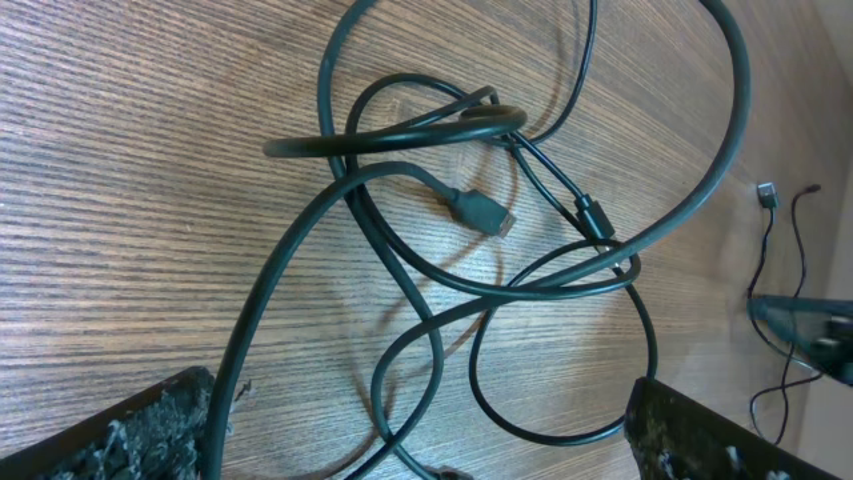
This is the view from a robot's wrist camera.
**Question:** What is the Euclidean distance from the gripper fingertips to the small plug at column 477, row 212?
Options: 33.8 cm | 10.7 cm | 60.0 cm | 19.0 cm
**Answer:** 10.7 cm

